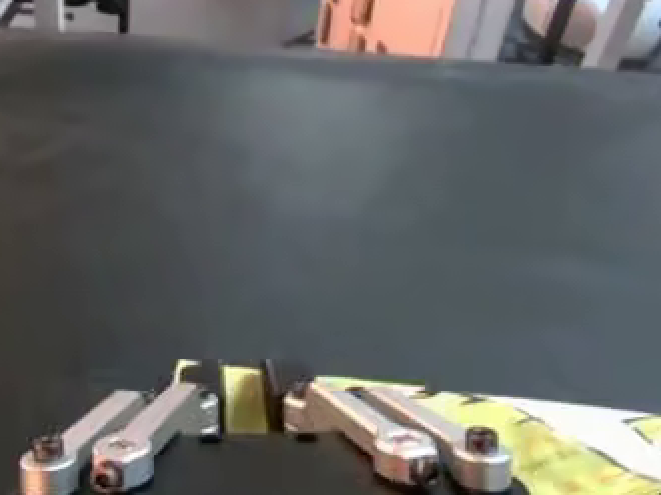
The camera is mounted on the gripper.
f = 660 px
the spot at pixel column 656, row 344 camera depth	31 cm
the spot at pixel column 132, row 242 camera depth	29 cm
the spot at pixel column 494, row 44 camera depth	121 cm
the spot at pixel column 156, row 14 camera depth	262 cm
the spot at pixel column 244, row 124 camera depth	39 cm
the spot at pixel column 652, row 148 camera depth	46 cm
